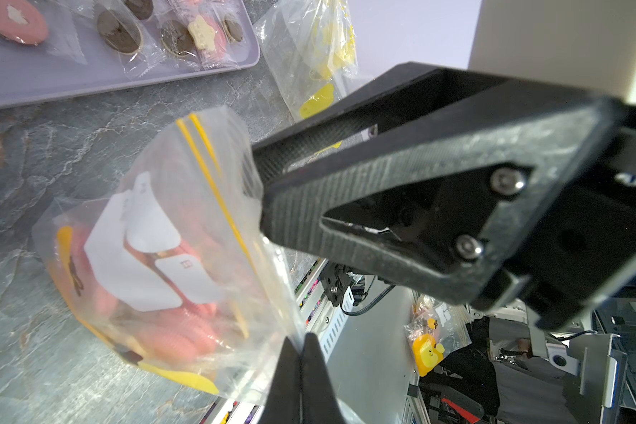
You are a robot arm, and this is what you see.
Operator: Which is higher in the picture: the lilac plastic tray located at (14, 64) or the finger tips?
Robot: The lilac plastic tray located at (14, 64).
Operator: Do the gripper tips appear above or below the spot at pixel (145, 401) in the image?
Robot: Above.
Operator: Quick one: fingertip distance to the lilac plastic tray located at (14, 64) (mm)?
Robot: 251 mm.
